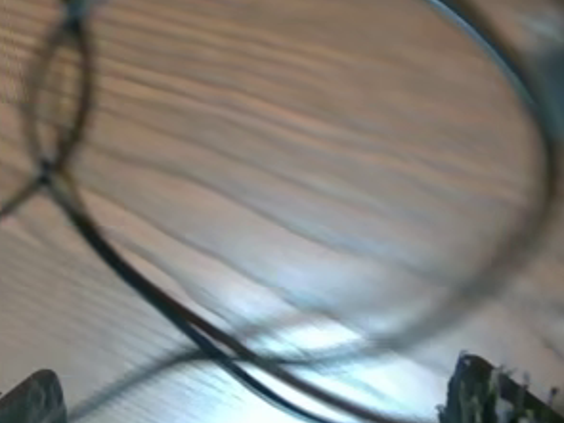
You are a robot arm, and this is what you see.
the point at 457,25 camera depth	20 cm
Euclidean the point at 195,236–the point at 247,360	5 cm
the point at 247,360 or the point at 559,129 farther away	the point at 247,360
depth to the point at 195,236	25 cm
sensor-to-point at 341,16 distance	21 cm
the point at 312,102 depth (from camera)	22 cm
